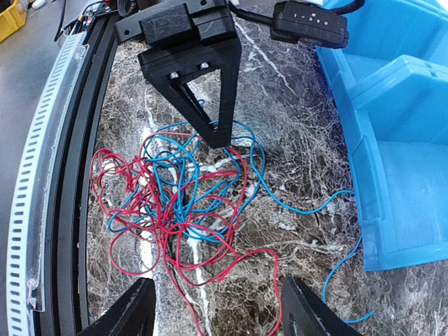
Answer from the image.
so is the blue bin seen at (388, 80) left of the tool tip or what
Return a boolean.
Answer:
False
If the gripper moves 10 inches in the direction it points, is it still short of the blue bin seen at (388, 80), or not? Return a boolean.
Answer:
False
